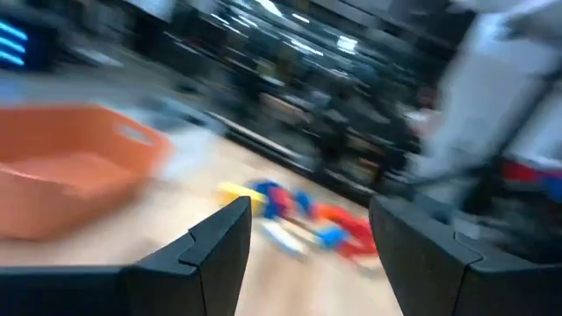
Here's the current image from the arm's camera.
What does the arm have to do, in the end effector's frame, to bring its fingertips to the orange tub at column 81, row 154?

28.8 centimeters left, 6.9 centimeters down, 26.7 centimeters forward.

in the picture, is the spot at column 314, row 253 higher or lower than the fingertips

Lower.

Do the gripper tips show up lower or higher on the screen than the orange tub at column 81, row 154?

Lower.

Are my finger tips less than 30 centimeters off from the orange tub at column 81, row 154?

No.

